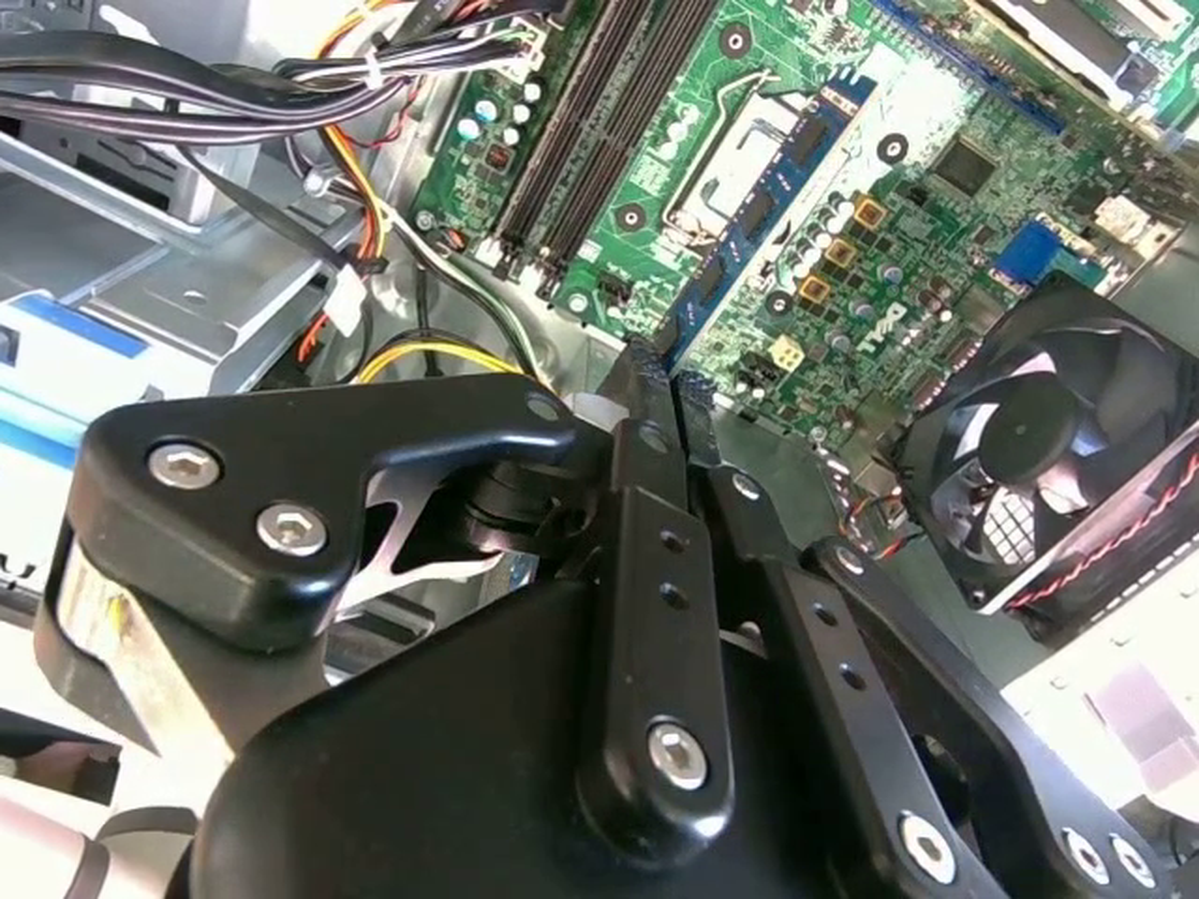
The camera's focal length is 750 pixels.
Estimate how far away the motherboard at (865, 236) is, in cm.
28.4
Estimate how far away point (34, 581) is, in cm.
21.5
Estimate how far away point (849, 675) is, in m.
0.085
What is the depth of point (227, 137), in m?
0.219
